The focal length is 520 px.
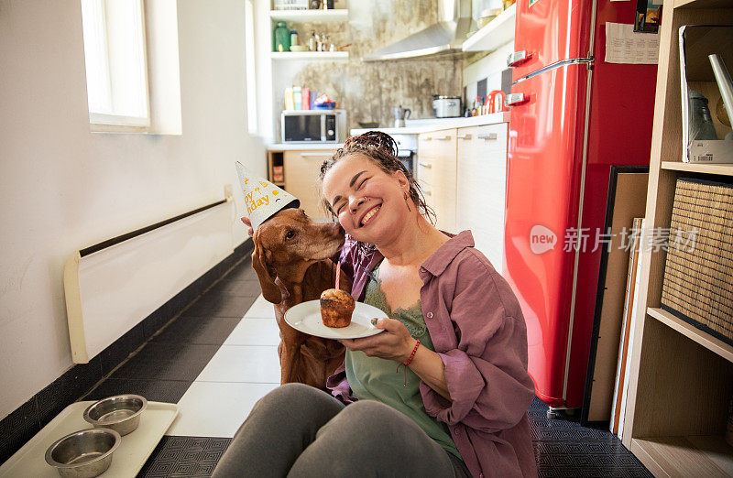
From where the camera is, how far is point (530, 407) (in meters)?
1.97

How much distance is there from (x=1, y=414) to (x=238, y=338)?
120 cm

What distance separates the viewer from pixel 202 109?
141 inches

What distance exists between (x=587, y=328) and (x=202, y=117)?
2849mm

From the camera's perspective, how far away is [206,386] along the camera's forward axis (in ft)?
7.10

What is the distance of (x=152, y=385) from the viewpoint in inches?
85.7

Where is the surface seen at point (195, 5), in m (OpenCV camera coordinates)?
(-1.13, -1.54, 3.40)

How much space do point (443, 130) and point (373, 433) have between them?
297 centimetres

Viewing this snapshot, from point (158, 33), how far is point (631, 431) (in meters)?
3.05

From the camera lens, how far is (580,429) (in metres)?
1.82

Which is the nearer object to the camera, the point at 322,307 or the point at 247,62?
the point at 322,307

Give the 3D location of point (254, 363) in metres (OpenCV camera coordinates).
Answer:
(-0.52, 0.58, 2.40)

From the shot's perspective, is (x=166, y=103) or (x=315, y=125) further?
(x=315, y=125)

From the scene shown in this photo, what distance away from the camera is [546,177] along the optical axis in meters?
1.87

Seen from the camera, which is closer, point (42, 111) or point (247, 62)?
point (42, 111)

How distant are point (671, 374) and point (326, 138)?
15.1ft

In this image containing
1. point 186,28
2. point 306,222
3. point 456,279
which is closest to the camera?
point 456,279

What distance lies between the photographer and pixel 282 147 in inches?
223

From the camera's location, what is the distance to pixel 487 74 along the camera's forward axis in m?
4.91

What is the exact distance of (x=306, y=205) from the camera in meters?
5.74

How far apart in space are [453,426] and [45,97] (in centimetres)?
177

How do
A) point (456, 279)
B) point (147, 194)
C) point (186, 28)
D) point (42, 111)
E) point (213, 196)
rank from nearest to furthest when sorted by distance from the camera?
point (456, 279)
point (42, 111)
point (147, 194)
point (186, 28)
point (213, 196)

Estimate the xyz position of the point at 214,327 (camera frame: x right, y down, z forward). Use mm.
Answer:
(-848, 494, 2885)
